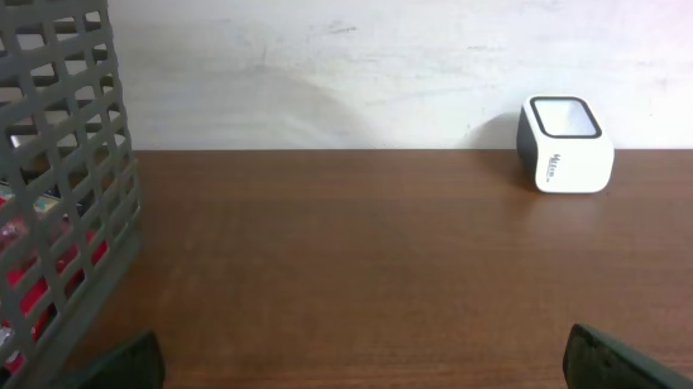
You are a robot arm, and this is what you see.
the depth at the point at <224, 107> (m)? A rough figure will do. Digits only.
0.62
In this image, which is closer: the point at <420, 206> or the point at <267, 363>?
point at <267, 363>
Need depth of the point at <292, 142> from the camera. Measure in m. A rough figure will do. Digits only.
0.64
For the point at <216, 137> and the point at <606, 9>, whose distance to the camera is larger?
point at <216, 137>
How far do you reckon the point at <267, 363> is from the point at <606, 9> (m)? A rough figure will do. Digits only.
0.58
